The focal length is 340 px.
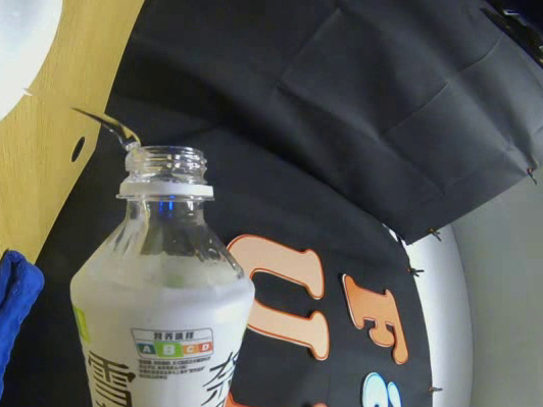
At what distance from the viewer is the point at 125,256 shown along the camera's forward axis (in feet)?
0.24

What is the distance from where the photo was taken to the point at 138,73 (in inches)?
31.26

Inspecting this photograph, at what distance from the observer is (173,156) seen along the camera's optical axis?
3.34 inches

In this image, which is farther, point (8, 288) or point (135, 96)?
point (135, 96)

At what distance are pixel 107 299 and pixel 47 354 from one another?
0.46 meters

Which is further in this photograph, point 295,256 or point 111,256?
point 295,256

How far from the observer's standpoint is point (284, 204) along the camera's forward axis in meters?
0.93

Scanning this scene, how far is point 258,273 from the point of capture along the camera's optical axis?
68.3cm

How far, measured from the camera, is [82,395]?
0.33 meters

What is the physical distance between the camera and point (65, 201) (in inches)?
21.70

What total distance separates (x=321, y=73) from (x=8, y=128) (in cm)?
99.5

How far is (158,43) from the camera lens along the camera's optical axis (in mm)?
781

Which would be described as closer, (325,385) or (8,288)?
(8,288)

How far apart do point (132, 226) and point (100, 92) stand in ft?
1.89

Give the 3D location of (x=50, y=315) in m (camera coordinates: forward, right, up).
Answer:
(0.393, -0.337, -0.191)

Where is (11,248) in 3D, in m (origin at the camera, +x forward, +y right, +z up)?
(0.306, -0.314, -0.049)

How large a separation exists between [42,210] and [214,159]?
514mm
